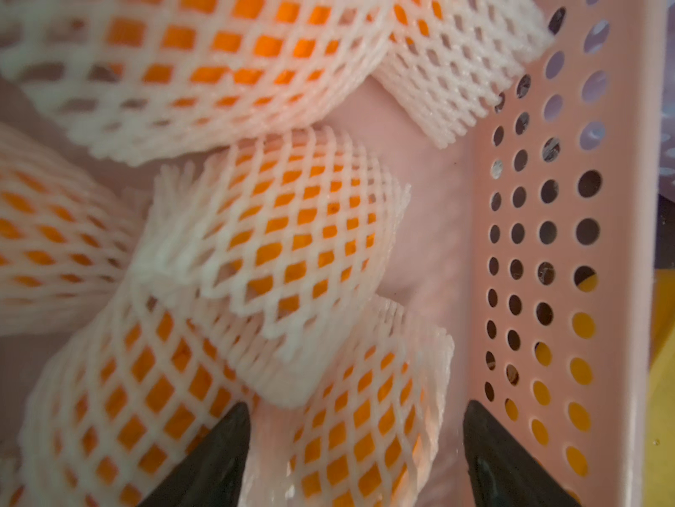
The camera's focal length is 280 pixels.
| range to pixel (574, 413) (centimeters) | 9 |
| range to pixel (547, 95) (centimeters) | 10 |
| range to pixel (658, 369) (centimeters) | 10 |
| range to pixel (101, 61) (centimeters) | 6 |
| range to pixel (55, 476) (centimeters) | 8 |
| range to pixel (392, 28) (centimeters) | 10 |
| pixel (169, 347) depth value (centimeters) | 8 |
